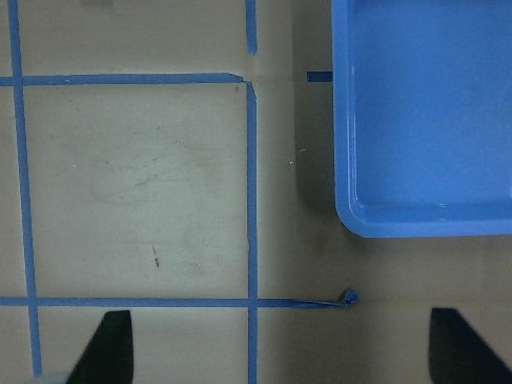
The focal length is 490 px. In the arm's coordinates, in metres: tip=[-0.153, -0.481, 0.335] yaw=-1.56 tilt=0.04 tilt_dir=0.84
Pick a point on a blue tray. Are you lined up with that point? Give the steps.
Blue tray: pixel (456, 43)
Spot straight below the gripper: (270, 166)
Gap right in the picture ~ 0.185 m
Gap up in the picture ~ 0.120 m
Picture right, in the arm's axes = (cos(yaw), sin(yaw)) = (cos(-1.56), sin(-1.56)) = (0.011, -1.000)
Picture up, in the arm's axes = (-sin(yaw), cos(yaw)) = (1.000, 0.011)
Move = gap right * picture right + gap up * picture up = 0.185 * (0.011, -1.000) + 0.120 * (1.000, 0.011) = (0.122, -0.184) m
Target = tip + move = (-0.153, -0.481) + (0.122, -0.184) = (-0.031, -0.665) m
Distance to move = sqrt(0.122**2 + (-0.184)**2) = 0.221 m
Lined up (within 0.02 m)? 0.221 >= 0.02, so no
